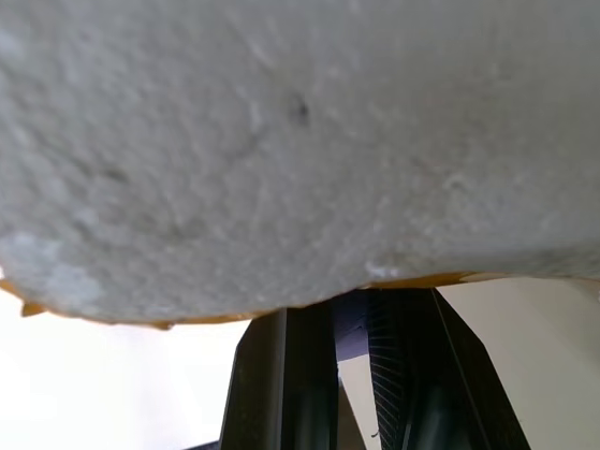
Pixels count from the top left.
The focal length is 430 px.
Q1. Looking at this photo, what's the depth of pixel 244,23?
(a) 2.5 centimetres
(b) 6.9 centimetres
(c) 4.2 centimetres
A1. (c) 4.2 centimetres

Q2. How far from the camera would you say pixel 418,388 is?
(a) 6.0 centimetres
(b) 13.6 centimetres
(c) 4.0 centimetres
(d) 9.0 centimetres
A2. (a) 6.0 centimetres

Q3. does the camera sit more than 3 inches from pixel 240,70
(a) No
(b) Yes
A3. (a) No

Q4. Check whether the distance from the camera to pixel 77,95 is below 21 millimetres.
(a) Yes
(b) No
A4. (b) No

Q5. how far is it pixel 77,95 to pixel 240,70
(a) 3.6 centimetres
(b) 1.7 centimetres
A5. (b) 1.7 centimetres

